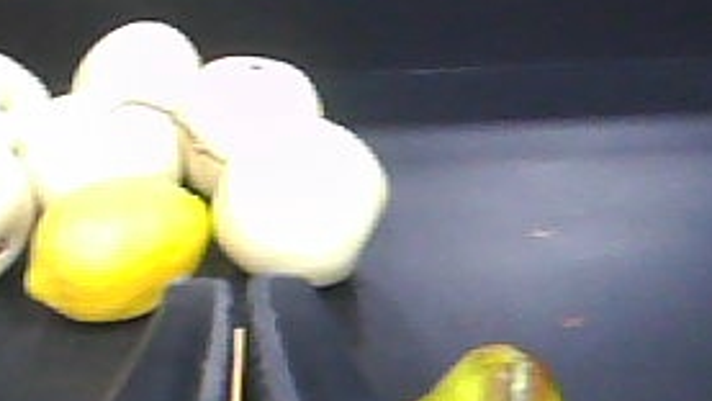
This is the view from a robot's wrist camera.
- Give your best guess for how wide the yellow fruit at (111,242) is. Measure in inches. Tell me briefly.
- It's about 3.3 in across.
